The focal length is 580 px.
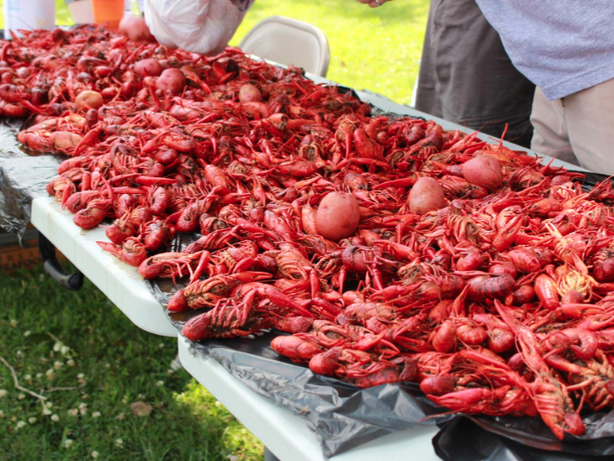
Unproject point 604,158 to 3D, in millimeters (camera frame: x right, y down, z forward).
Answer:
(1125, -273, 2169)

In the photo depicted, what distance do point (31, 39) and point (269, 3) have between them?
775 centimetres

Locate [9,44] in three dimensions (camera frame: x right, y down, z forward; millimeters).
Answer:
(-1665, -1038, 3283)

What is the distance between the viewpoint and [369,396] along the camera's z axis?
105 cm

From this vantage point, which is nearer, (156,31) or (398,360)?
(398,360)

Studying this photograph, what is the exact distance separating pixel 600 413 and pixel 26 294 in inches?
127

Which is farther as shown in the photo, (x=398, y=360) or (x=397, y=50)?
(x=397, y=50)

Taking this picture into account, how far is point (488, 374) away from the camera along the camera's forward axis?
3.49ft

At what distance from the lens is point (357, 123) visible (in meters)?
2.13

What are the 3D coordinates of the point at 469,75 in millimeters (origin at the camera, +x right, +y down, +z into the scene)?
(925, -883, 3287)

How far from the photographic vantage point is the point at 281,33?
4.22m

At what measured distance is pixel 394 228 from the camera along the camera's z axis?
1.63 metres

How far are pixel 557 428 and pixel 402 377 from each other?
272mm

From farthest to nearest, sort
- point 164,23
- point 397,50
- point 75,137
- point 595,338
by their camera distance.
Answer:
point 397,50, point 164,23, point 75,137, point 595,338

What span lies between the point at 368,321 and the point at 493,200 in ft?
2.23

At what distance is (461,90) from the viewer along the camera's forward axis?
3343 mm

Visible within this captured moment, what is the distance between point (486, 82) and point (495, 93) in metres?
0.09

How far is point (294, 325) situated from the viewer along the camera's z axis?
48.4 inches

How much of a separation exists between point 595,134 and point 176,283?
166 cm

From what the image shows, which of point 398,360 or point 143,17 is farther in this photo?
point 143,17

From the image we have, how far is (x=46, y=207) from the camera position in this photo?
72.2 inches

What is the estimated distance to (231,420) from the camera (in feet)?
8.58

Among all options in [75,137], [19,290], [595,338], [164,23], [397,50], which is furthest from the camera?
[397,50]
